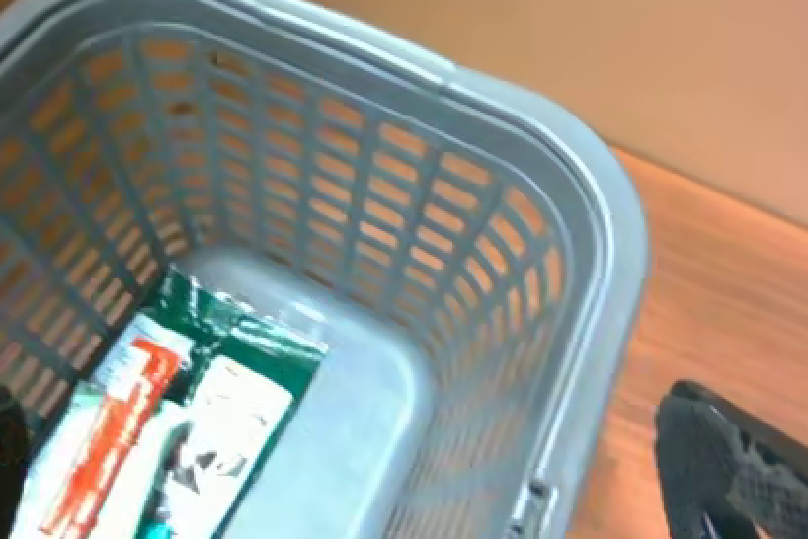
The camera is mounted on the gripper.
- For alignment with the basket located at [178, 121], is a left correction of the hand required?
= yes
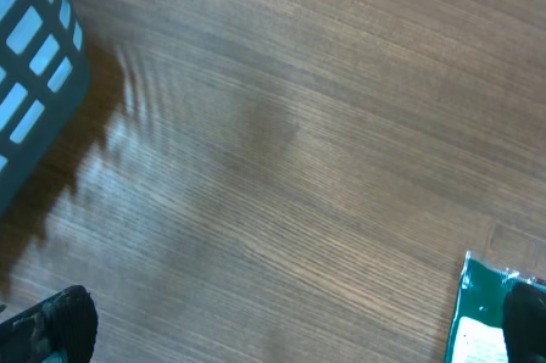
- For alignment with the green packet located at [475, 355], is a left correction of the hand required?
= no
